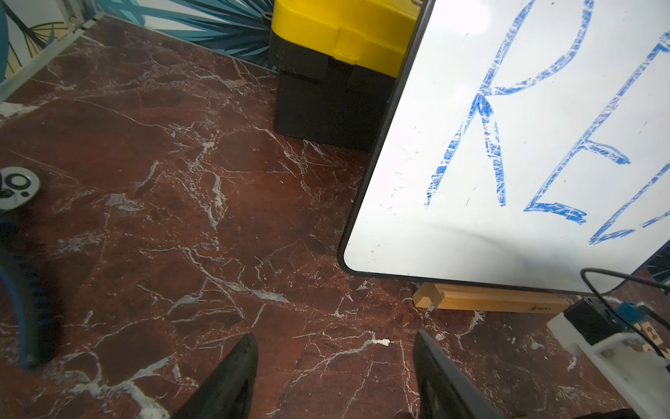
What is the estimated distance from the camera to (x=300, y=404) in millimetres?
201

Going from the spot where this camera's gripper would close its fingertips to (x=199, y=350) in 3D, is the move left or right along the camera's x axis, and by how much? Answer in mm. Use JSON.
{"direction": "left", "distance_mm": 113}

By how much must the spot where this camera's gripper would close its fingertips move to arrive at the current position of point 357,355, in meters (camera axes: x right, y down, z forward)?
(0.023, 0.087, 0.140)

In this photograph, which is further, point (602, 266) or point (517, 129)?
point (602, 266)

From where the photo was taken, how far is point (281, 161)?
12.84 inches

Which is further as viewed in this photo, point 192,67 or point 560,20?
point 192,67

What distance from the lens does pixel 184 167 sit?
0.27 m

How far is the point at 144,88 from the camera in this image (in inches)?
12.20

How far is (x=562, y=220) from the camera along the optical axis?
23.7 cm

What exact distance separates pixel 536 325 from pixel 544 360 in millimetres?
42

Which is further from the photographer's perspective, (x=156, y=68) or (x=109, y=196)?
(x=156, y=68)

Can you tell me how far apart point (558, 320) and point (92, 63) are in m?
0.60

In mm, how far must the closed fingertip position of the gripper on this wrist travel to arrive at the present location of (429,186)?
137

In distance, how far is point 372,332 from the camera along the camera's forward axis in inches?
9.91

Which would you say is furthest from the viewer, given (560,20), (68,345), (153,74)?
(153,74)

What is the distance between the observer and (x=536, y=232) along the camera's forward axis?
239mm

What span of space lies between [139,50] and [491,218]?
1.639ft

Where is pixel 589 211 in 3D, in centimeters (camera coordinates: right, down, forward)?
(25.9, 0.2, 23.8)

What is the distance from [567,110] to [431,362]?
0.21 m

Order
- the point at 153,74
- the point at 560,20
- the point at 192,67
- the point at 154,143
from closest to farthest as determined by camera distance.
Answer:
the point at 560,20, the point at 154,143, the point at 153,74, the point at 192,67

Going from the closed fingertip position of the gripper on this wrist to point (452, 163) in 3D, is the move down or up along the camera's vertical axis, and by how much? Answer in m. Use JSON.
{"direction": "up", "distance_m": 0.083}

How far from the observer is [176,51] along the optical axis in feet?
1.20

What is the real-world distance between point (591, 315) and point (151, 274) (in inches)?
15.48

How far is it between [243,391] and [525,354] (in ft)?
1.23

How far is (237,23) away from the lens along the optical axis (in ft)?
1.29

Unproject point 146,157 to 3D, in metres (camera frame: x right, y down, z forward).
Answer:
(-0.213, -0.054, 0.264)

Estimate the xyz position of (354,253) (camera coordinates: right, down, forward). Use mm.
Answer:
(18, 37, 208)
